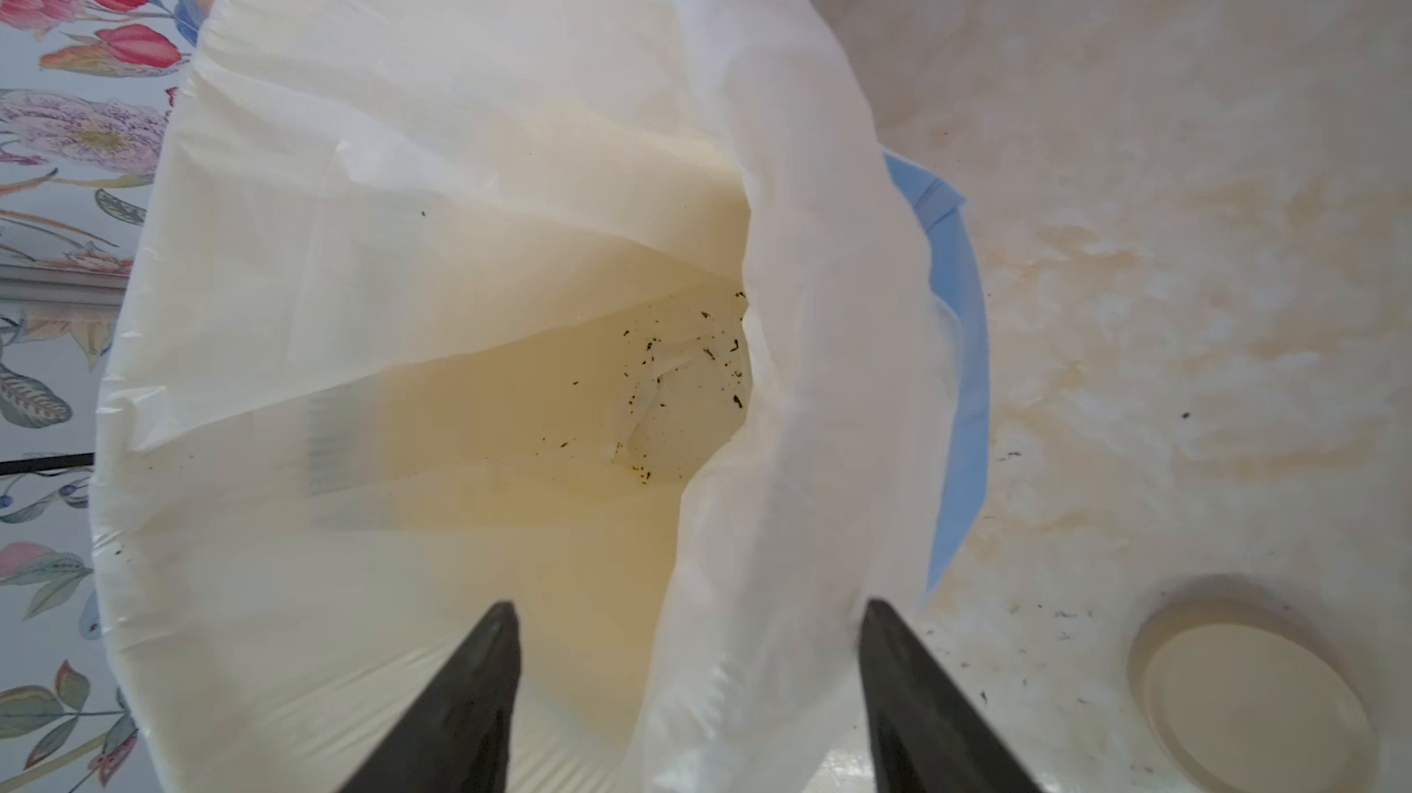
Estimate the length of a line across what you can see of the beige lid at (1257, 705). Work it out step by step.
True size ≈ 8.1 cm
Edge pixels: (1187, 775), (1313, 651)
Size in the image = √((1313 - 1187)² + (775 - 651)²) = 177 px
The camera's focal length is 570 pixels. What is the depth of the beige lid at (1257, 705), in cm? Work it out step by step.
Depth = focal length · true size / size in the image = 570 · 8.1 / 177 = 26.1 cm
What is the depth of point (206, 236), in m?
0.216
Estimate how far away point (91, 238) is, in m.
0.610
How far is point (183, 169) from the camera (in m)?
0.207
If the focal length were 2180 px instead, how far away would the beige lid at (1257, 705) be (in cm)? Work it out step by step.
Depth = focal length · true size / size in the image = 2180 · 8.1 / 177 = 99.8 cm
